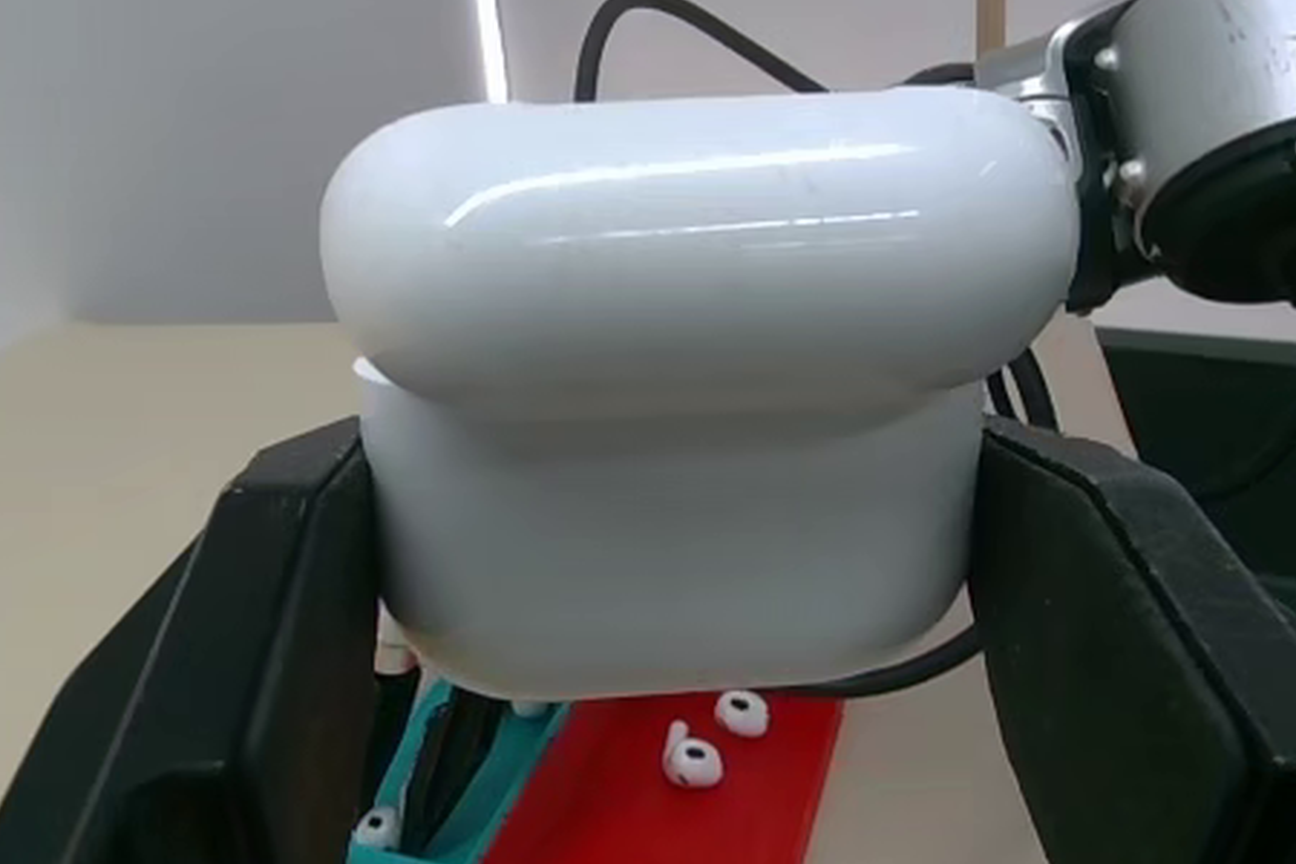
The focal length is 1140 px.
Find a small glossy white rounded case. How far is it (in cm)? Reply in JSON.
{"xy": [684, 341], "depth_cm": 7.5}
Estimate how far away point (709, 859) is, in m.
0.302
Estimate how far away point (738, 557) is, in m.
0.090
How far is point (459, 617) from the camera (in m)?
0.092
